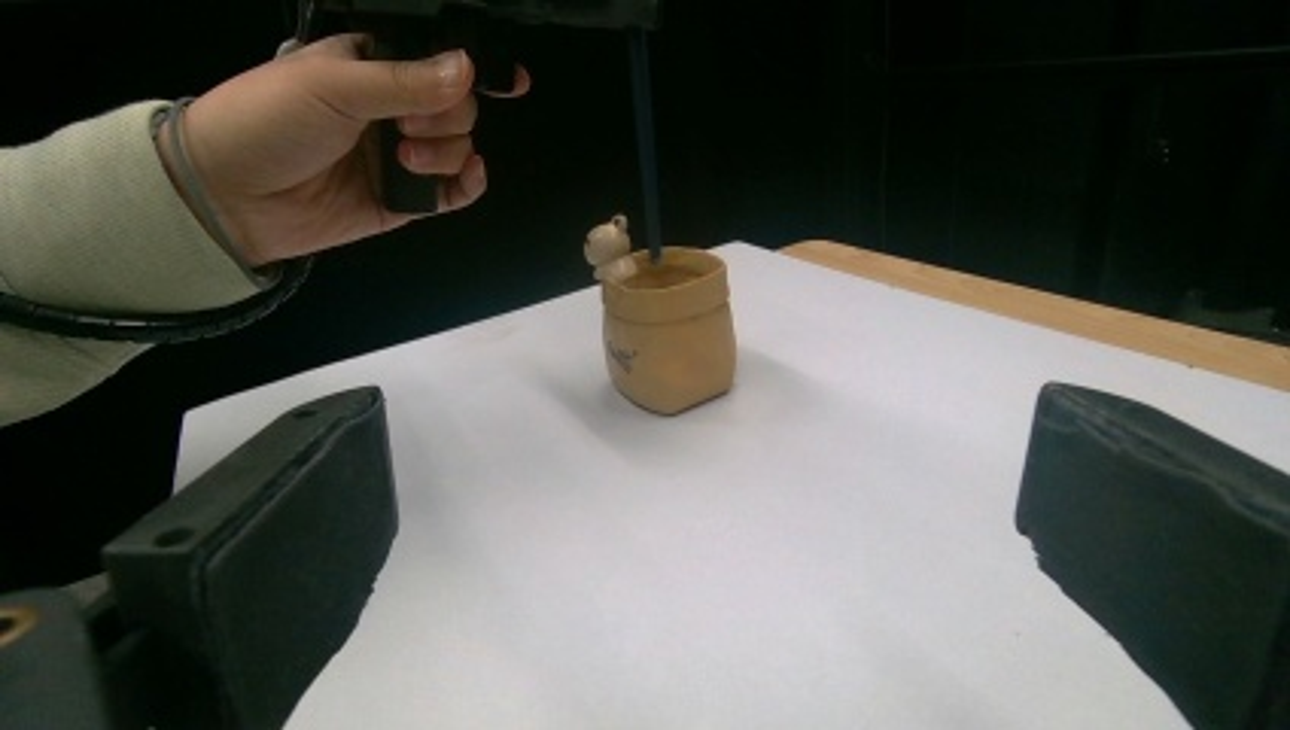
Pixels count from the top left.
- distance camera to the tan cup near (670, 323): 35.5 centimetres
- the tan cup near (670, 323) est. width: 7.3 centimetres
